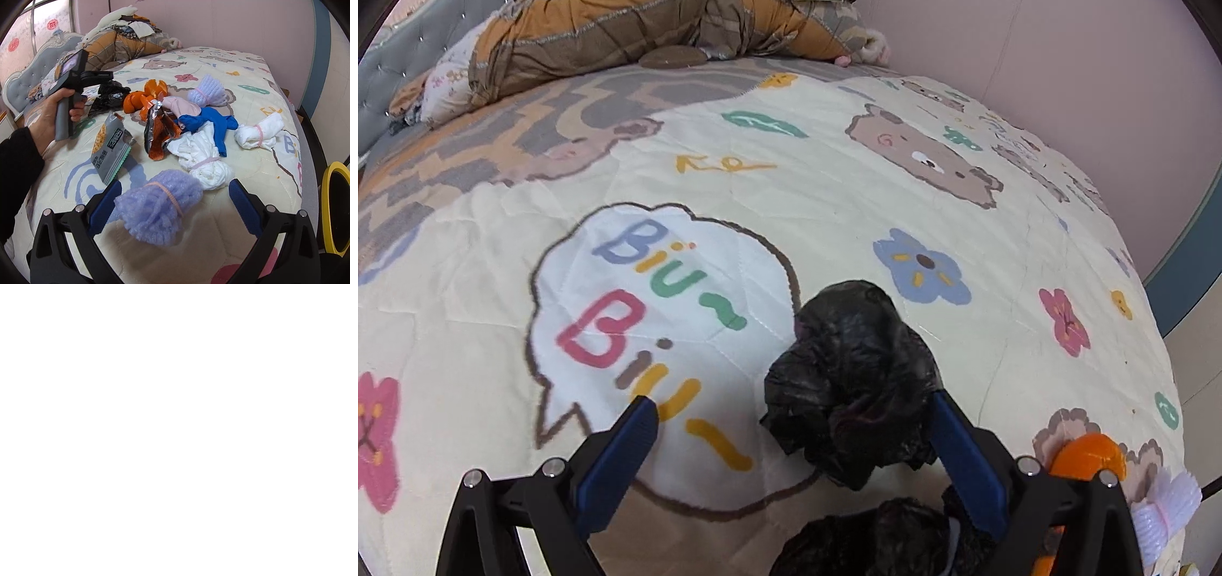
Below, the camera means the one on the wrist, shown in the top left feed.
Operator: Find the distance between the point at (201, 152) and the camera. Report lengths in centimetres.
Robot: 13.6
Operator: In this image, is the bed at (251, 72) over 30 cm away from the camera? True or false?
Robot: True.
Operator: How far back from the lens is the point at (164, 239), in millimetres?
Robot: 83
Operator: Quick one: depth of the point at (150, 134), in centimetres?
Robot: 14.4
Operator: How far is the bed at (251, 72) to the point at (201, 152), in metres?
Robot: 0.580
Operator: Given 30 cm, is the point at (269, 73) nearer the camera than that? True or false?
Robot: False.
